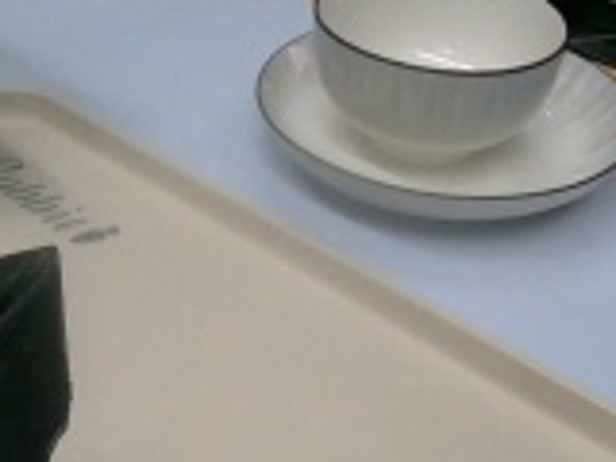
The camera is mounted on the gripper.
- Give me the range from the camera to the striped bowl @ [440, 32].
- 0.42 m
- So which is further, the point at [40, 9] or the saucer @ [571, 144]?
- the point at [40, 9]
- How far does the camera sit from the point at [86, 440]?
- 0.26 m
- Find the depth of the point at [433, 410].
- 0.28 m
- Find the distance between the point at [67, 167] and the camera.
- 0.39 m
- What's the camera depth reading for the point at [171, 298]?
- 0.32 m
